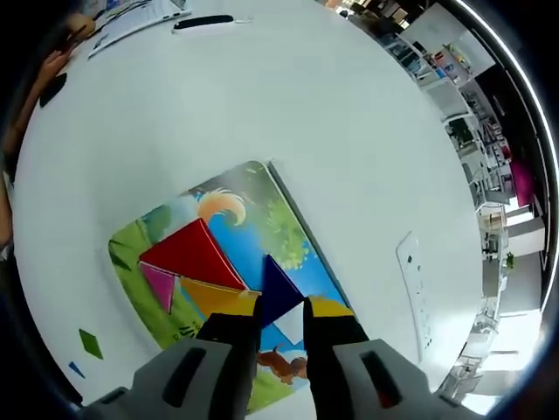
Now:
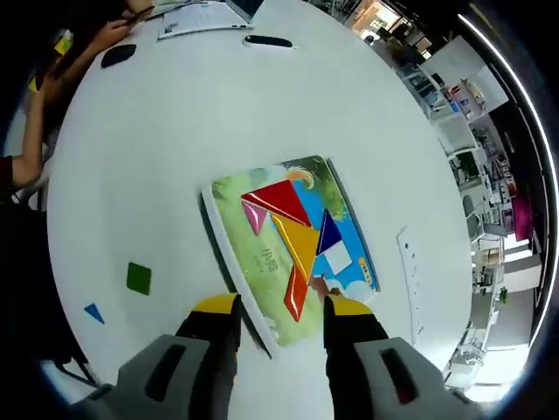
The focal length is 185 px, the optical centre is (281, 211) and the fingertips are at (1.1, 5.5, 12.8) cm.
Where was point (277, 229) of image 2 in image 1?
[193, 299]
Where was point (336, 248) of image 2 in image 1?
[294, 314]
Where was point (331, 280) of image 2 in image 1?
[290, 351]
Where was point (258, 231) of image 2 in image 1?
[168, 304]
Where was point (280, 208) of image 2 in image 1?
[190, 269]
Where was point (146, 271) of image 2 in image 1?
[93, 338]
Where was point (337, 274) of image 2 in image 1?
[298, 343]
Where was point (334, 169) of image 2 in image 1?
[280, 179]
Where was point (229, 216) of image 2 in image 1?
[132, 288]
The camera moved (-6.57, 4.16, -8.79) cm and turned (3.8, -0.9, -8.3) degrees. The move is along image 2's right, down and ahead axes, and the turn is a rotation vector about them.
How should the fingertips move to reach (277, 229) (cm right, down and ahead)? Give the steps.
In image 1: (193, 299)
Lens distortion: too large to triangulate
Depth: about 19.5 cm
Right of the camera = (x - centre x) * depth / focal length = (277 - 281) * 19.5 / 185 = -0.4 cm
Down from the camera = (y - centre y) * depth / focal length = (229 - 211) * 19.5 / 185 = 1.9 cm
From the fingertips = (right, down, depth) - fingertips = (-0.4, 1.9, 19.5) - (1.1, 5.5, 12.8) = (-1.5, -3.6, 6.7) cm
Is that point where the fingertips would close? no
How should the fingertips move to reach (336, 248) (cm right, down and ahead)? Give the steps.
In image 1: (294, 314)
Lens distortion: significant, but it mostly cancels in the depth
Without the rotation = (294, 314) rotated by (-3.8, 0.9, 8.3) degrees = (281, 332)
Disparity in y = 332 - 248 = 84 px
Pixels from centre = 332 - 211 = 121 px
Depth = (focal length * move down - pixels from centre * move ahead) / disparity = (185 * 4.16 - 121 * (-8.79)) / 84 = (769.6 - (-1063.59)) / 84 = 1833.19 / 84 = 21.8 cm
Right of the camera: about 6.8 cm
Down from the camera: about 4.6 cm
From the fingertips = (right, down, depth) - fingertips = (6.8, 4.6, 21.8) - (1.1, 5.5, 12.8) = (5.7, -0.9, 9.0) cm
Is that point where the fingertips would close? no
